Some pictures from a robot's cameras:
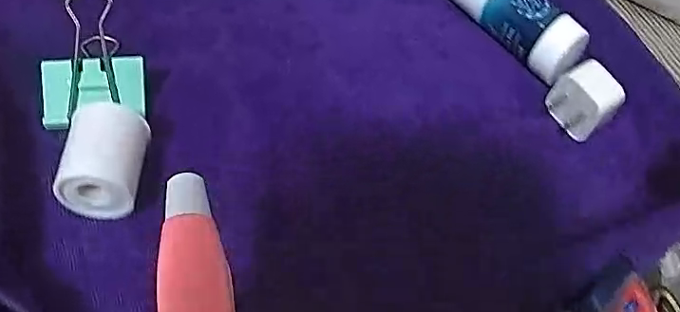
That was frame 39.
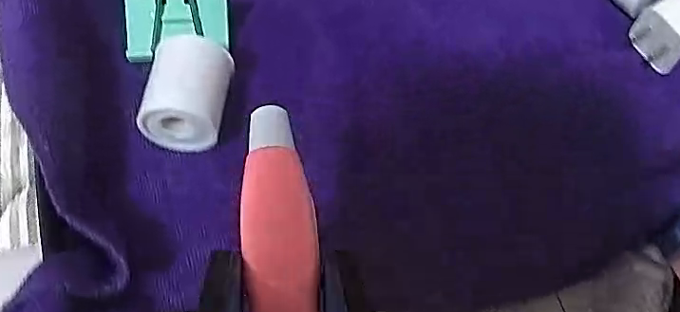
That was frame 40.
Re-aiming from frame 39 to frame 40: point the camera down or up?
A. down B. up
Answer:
A
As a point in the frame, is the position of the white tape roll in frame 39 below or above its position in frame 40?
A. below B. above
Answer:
A
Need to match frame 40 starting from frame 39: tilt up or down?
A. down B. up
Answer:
A
